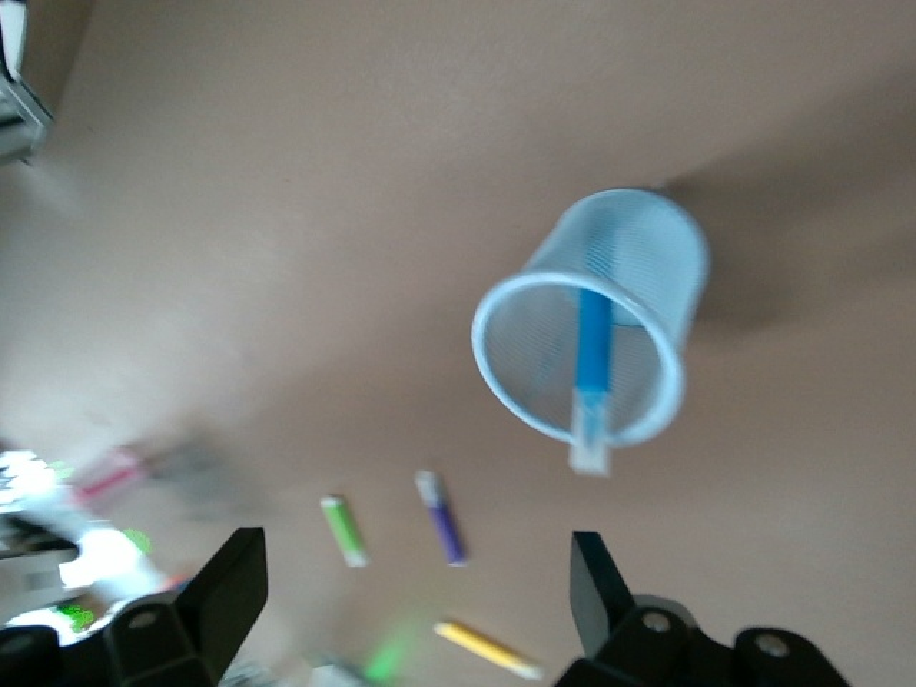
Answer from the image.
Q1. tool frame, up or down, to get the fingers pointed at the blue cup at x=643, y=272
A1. up

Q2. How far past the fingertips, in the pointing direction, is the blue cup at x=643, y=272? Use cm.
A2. 13.4 centimeters

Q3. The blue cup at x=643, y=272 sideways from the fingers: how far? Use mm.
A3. 107 millimeters to the right

